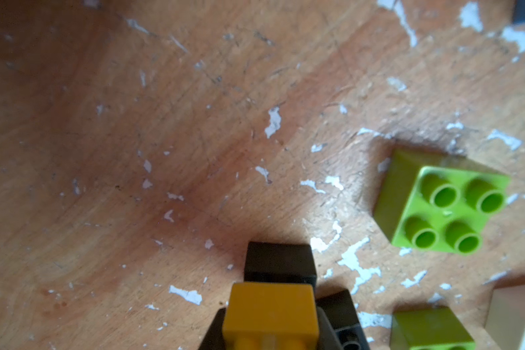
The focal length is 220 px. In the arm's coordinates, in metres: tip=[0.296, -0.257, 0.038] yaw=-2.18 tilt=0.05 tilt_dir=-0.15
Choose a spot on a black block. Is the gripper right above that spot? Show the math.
Black block: at (278, 263)
Going straight down, the gripper lands at: (268, 320)
Error right in the image: about 0.005 m
Error up in the image: about 0.018 m
Image right, in the arm's axes = (cos(yaw), sin(yaw)) = (cos(-2.18), sin(-2.18)) = (-0.572, -0.820)
Image up, in the arm's axes = (-sin(yaw), cos(yaw)) = (0.820, -0.572)
Move = error right * image right + error up * image up = 0.005 * (-0.572, -0.820) + 0.018 * (0.820, -0.572) = (0.012, -0.014) m
Target = tip + move = (0.296, -0.257) + (0.012, -0.014) = (0.308, -0.271) m
Distance to move = sqrt(0.012^2 + (-0.014)^2) = 0.018 m
Lined up (within 0.02 m)? 0.018 < 0.02, so yes
